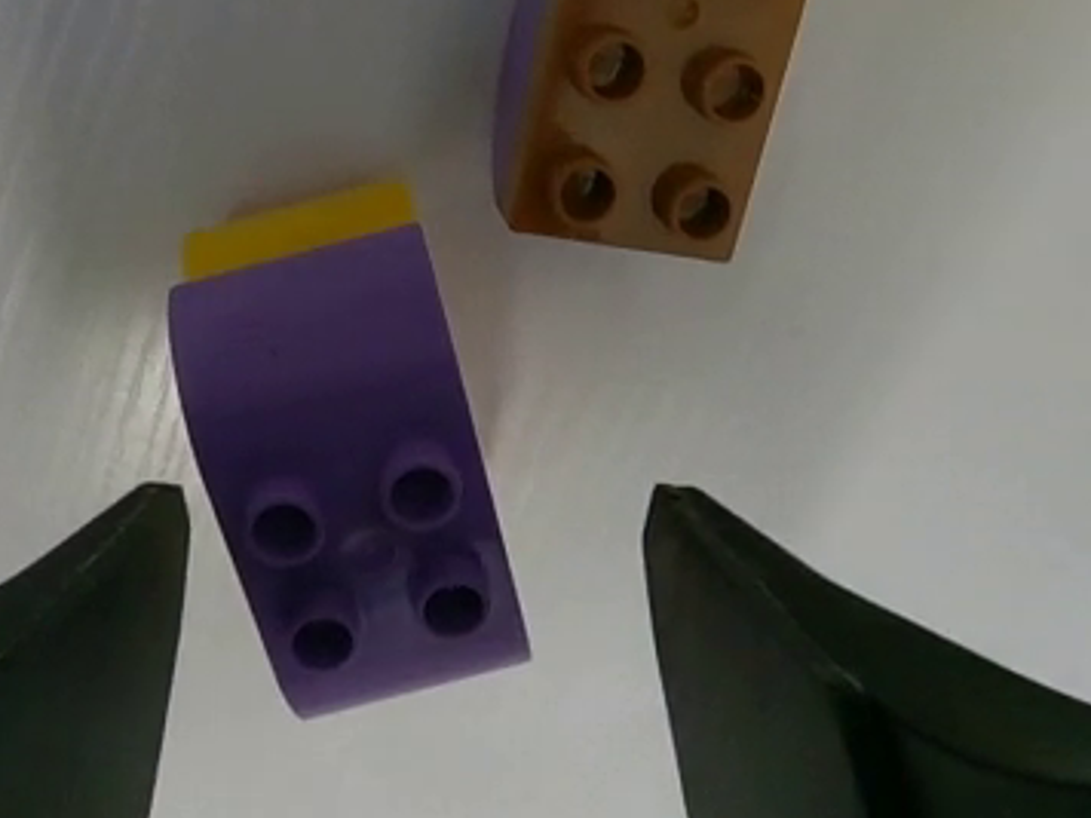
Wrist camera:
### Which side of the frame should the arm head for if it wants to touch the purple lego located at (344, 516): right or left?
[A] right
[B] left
[B] left

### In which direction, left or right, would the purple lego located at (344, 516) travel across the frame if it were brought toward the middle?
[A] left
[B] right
[B] right

